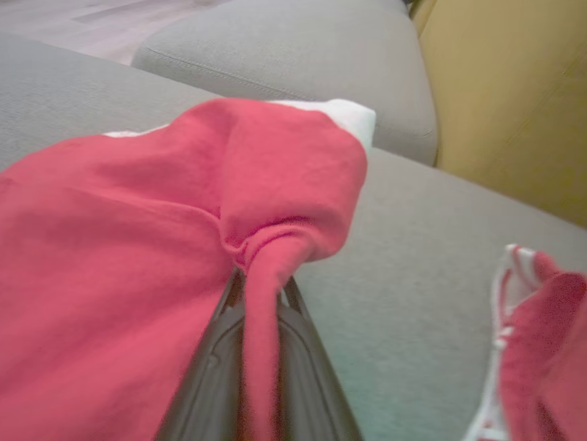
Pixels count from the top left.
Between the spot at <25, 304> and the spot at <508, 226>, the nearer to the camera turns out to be the spot at <25, 304>.
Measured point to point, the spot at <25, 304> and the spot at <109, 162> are 53 mm apart.
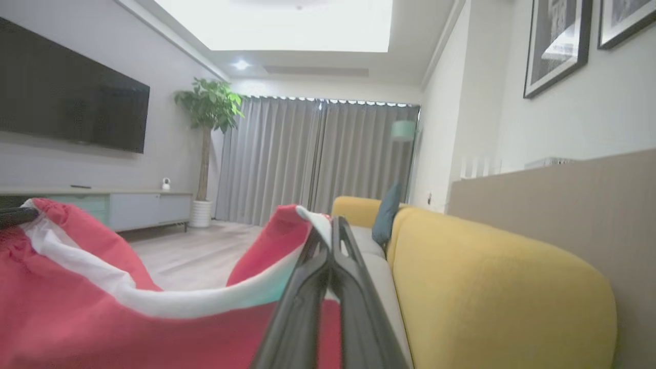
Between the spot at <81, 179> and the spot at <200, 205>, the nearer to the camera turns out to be the spot at <81, 179>.
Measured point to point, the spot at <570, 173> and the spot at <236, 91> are 4440 mm apart.
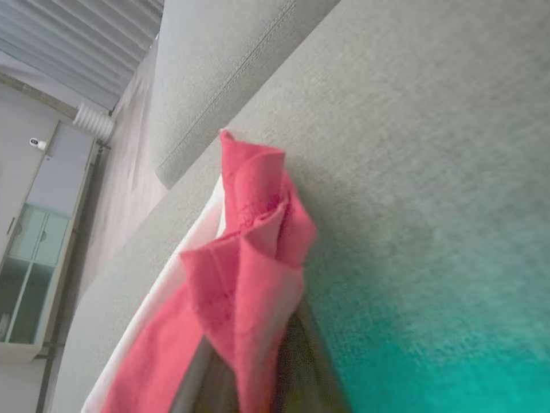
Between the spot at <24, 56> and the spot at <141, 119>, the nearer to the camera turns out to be the spot at <141, 119>.
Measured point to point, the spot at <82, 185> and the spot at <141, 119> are 780 mm apart.
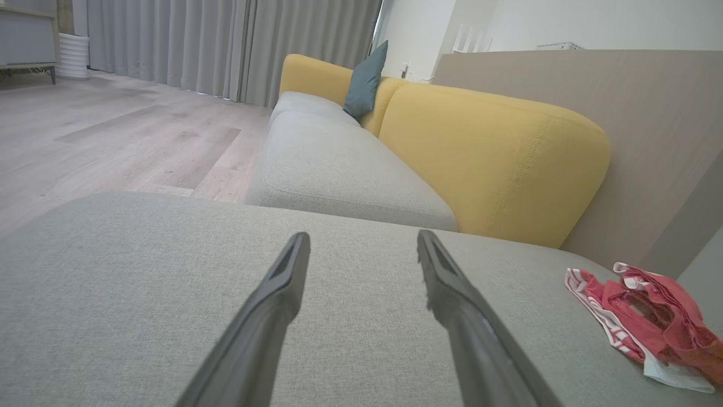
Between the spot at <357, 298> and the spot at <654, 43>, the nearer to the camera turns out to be the spot at <357, 298>.
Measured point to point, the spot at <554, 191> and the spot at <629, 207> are 203 mm apart.
